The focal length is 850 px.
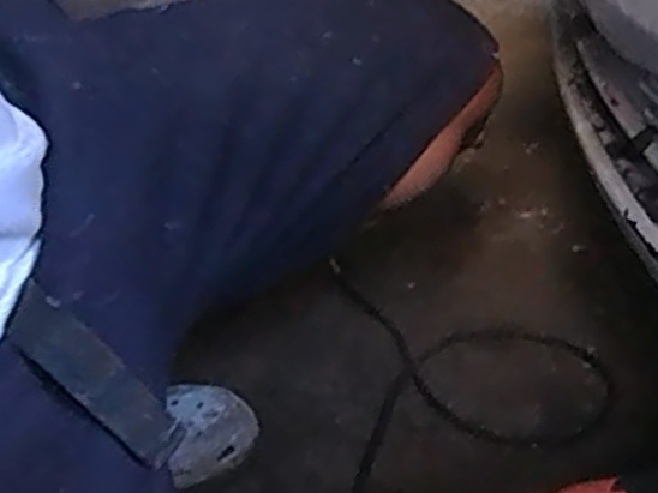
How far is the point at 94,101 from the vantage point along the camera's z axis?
510 millimetres

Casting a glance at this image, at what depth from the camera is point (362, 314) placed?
94.3cm

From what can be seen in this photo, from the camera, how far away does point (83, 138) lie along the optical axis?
491 mm

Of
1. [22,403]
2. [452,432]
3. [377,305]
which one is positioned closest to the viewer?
[22,403]

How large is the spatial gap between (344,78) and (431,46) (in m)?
0.07

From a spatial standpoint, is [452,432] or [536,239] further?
[536,239]

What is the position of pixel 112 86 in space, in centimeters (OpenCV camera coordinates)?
(-11.9, -8.9, 52.1)

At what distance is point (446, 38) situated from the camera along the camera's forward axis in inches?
23.31

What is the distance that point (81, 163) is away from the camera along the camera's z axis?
1.573 feet

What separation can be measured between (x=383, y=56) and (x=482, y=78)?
0.238 feet

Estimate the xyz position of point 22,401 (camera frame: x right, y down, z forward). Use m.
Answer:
(-0.125, 0.066, 0.374)

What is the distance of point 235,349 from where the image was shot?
899 mm

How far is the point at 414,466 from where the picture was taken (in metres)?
0.77

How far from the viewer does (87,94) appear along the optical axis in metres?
0.51

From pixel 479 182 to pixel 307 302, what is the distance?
33.3 centimetres

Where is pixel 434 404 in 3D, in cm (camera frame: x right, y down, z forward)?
(10.3, 15.4, 80.8)

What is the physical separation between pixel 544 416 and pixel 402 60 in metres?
0.38

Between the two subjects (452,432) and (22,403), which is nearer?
(22,403)

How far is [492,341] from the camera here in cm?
87.6

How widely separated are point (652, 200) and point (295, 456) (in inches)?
15.98

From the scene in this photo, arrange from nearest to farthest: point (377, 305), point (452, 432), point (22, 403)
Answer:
point (22, 403)
point (452, 432)
point (377, 305)

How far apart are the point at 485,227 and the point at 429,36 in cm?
50.9
